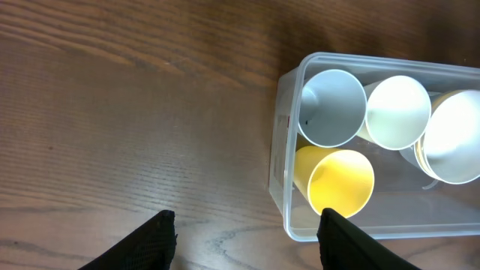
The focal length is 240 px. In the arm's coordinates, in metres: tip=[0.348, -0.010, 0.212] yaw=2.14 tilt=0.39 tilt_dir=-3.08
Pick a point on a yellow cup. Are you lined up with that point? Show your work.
Yellow cup: at (334, 177)
Where the gripper would land: (207, 141)
Gap right in the image ≈ 0.153 m
Gap up in the image ≈ -0.042 m
Image right, in the arm's axes = (cos(yaw), sin(yaw)) = (cos(2.14), sin(2.14)) = (-0.539, 0.842)
Image up, in the arm's axes = (-sin(yaw), cos(yaw)) = (-0.842, -0.539)
Move = gap right × image right + gap up × image up = 0.153 × (-0.539, 0.842) + (-0.042) × (-0.842, -0.539) = (-0.047, 0.151) m
Goal = tip + move = (0.348, -0.010) + (-0.047, 0.151) = (0.301, 0.141) m
Distance to move = √((-0.047)² + 0.151²) = 0.158 m
Lined up (within 0.02 m)? 0.158 ≥ 0.02, so no
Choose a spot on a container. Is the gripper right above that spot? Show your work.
Container: at (409, 211)
Where the gripper would land: (207, 141)
Gap right in the image ≈ 0.301 m
Gap up in the image ≈ -0.112 m
Image right, in the arm's axes = (cos(yaw), sin(yaw)) = (cos(2.14), sin(2.14)) = (-0.539, 0.842)
Image up, in the arm's axes = (-sin(yaw), cos(yaw)) = (-0.842, -0.539)
Move = gap right × image right + gap up × image up = 0.301 × (-0.539, 0.842) + (-0.112) × (-0.842, -0.539) = (-0.068, 0.314) m
Goal = tip + move = (0.348, -0.010) + (-0.068, 0.314) = (0.280, 0.304) m
Distance to move = √((-0.068)² + 0.314²) = 0.321 m
Lined up (within 0.02 m)? 0.321 ≥ 0.02, so no
